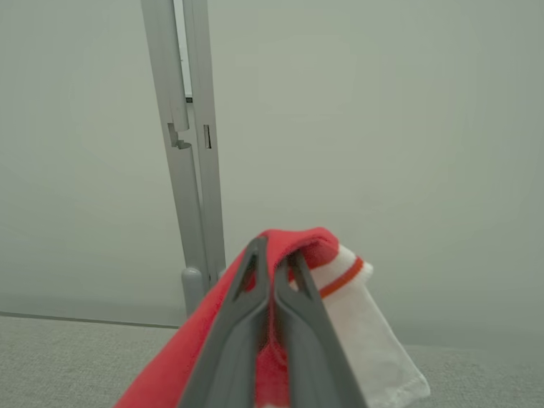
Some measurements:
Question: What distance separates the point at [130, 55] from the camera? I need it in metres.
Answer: roughly 0.46 m

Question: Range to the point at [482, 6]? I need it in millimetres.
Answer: roughly 410 mm

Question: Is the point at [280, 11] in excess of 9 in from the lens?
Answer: yep

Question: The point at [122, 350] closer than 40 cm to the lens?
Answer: yep

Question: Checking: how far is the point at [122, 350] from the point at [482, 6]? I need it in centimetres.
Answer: roughly 53 cm

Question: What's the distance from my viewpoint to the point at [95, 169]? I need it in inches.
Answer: roughly 21 in

